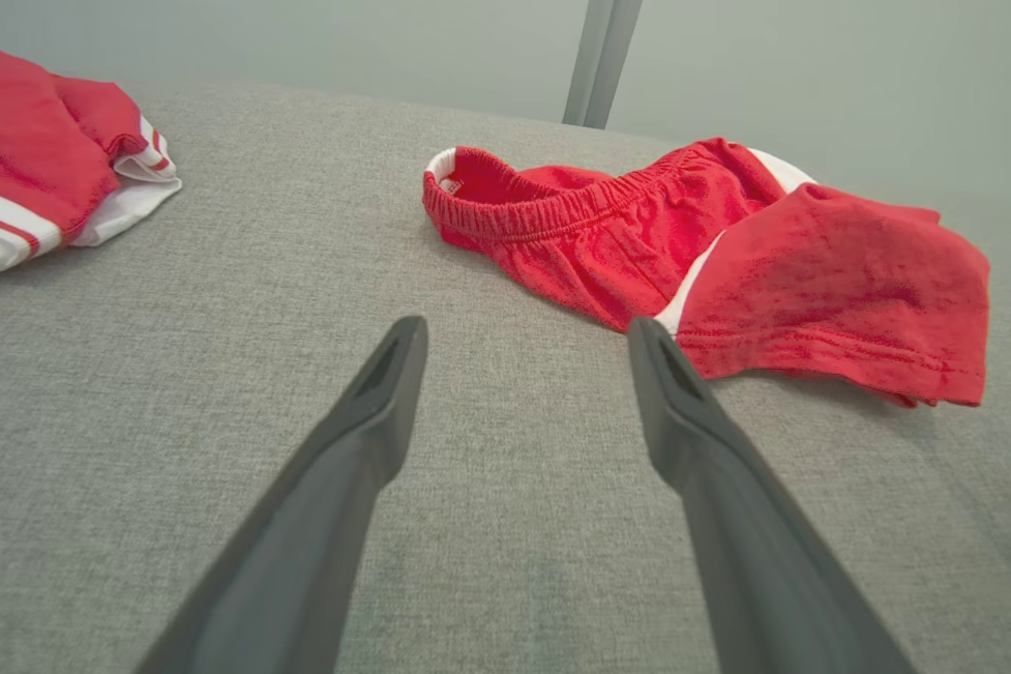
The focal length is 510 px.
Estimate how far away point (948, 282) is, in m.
0.196
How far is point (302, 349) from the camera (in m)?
0.189
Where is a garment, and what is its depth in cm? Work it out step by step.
Pixel: (804, 280)
Edge pixels: (431, 164), (984, 348)
Apparent span = √((984 − 431)² + (348 − 164)²) = 583 px
Actual span ≈ 24.4 cm
Depth = focal length × actual span ÷ apparent span = 510 × 24.4 ÷ 583 = 21.3 cm
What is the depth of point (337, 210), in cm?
25.5
